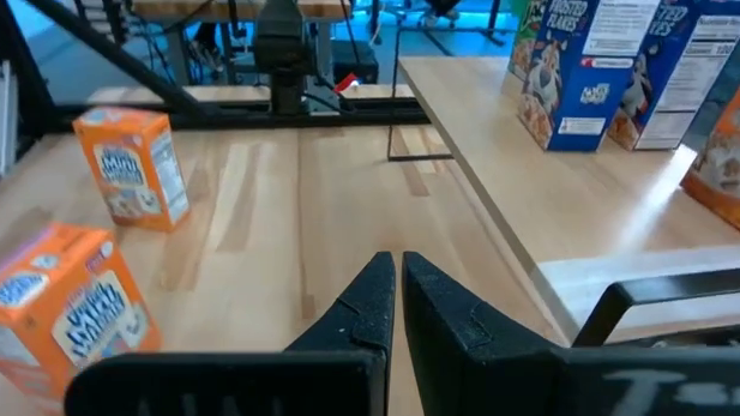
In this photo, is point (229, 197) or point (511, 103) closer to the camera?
point (511, 103)

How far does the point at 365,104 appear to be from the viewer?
2.225 feet

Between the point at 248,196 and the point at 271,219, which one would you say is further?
the point at 248,196

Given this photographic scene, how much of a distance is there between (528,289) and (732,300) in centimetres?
20.0

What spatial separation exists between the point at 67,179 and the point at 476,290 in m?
0.52

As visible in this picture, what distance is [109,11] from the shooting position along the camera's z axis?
4.973 ft

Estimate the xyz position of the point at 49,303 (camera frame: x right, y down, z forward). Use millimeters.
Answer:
(-176, 53, 211)

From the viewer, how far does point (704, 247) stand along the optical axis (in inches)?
8.64

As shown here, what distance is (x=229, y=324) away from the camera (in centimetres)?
33.7

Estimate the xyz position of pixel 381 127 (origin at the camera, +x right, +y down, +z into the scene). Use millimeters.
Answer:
(20, -134, 651)

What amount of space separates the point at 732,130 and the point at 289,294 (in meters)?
0.35

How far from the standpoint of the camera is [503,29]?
14.053 feet

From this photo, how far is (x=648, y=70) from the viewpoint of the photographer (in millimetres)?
286

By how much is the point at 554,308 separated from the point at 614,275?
0.134 feet

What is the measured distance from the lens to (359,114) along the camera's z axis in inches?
25.51

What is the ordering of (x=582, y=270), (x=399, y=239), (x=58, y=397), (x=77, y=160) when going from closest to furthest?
(x=582, y=270) < (x=58, y=397) < (x=399, y=239) < (x=77, y=160)

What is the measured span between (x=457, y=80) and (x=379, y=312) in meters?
0.40

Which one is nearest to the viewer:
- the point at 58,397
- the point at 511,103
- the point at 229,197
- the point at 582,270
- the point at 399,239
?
the point at 582,270

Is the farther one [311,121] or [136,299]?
[311,121]

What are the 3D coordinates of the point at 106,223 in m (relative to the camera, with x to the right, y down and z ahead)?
(-0.296, 0.017, 0.432)

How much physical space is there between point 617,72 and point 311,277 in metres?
0.30

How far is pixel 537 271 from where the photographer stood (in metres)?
0.20

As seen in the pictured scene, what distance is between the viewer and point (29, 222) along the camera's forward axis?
1.405 feet
